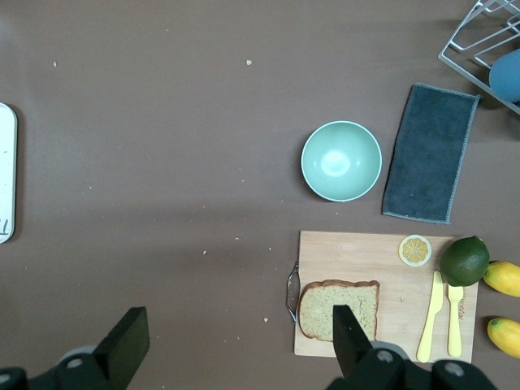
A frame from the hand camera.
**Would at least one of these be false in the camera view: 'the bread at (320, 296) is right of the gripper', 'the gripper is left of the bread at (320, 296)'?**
no

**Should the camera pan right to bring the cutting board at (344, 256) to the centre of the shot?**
yes

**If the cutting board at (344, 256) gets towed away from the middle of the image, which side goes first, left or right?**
right

